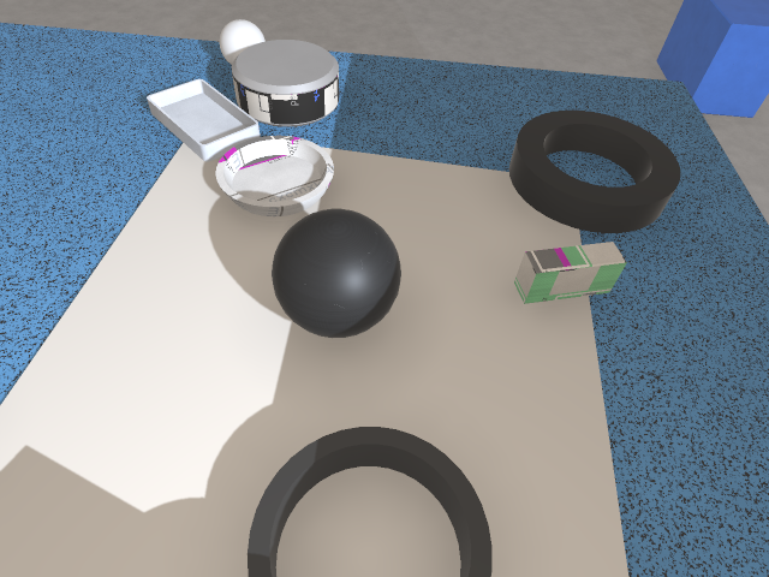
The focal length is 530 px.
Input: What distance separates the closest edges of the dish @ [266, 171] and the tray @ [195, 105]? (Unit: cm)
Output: 1.3
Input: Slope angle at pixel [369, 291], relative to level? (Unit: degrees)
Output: 63
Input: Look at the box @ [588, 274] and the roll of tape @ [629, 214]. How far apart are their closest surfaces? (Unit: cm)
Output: 3.9
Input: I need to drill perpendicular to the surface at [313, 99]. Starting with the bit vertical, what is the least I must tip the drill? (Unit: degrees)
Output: 90
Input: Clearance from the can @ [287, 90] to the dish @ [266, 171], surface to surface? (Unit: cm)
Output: 3.2
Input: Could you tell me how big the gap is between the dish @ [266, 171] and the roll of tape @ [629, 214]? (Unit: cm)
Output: 13.0
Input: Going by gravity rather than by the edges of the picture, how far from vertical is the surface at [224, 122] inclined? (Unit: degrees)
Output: 90
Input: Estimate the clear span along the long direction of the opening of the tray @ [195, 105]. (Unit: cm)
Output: 8.3
